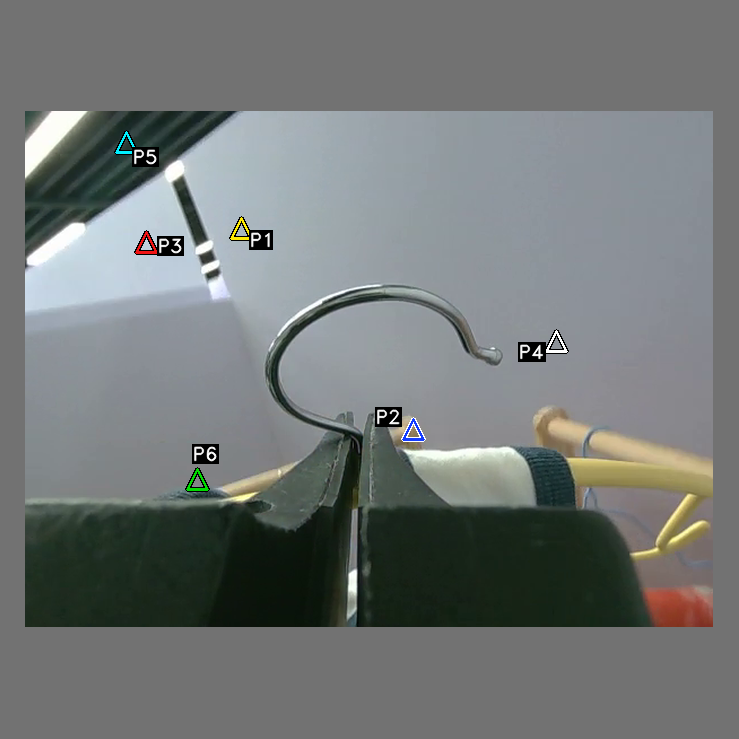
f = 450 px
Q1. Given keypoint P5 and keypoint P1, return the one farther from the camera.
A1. Keypoint P5

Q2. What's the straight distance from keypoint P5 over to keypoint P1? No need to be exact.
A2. 2294mm

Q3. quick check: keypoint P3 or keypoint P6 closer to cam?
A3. Keypoint P6

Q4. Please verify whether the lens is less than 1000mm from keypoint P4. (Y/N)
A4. Y

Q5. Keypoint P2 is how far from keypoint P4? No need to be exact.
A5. 252mm

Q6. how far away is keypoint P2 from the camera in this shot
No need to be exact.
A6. 706mm

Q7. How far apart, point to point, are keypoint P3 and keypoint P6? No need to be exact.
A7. 592mm

